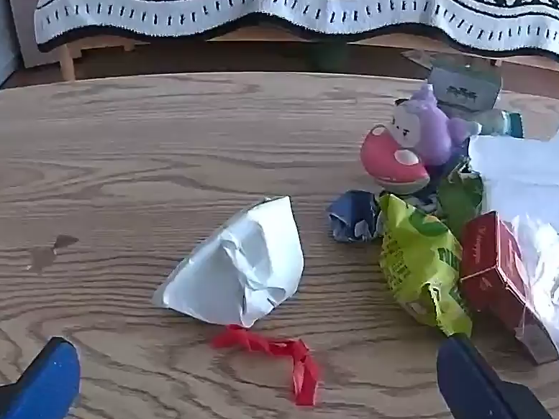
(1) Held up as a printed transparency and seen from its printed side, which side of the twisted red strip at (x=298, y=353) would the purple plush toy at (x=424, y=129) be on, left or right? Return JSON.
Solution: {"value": "right"}
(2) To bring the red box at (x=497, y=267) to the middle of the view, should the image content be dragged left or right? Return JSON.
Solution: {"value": "left"}
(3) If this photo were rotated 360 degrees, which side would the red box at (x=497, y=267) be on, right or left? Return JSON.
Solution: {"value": "right"}
